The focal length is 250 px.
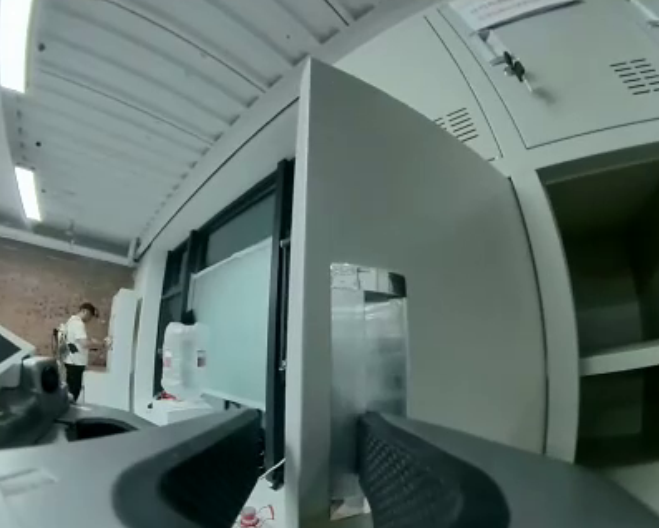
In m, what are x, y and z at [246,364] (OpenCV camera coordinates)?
(-0.605, 0.730, 1.675)

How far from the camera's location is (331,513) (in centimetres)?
8.0

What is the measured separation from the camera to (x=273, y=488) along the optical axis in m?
1.051

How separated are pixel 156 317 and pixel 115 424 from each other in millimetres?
3785

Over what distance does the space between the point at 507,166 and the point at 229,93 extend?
76.38 inches

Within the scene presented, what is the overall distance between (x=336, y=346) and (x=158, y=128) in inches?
96.38

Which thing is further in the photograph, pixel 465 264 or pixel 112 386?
pixel 112 386

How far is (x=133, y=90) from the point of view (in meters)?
1.325

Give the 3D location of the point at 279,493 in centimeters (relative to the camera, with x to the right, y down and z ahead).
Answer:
(-25.1, 122.3, 100.3)

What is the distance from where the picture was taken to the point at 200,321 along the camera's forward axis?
235.0cm

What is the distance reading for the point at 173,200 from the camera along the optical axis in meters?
2.602

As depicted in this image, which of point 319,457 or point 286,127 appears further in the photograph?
point 286,127

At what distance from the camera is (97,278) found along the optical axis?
3.228 m

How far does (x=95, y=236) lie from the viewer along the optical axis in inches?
122.76

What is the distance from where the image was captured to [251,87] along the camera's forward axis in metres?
1.540

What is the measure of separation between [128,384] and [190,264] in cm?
190.0

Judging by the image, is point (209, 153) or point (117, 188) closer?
point (209, 153)

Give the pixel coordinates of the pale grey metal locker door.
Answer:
(414, 201)
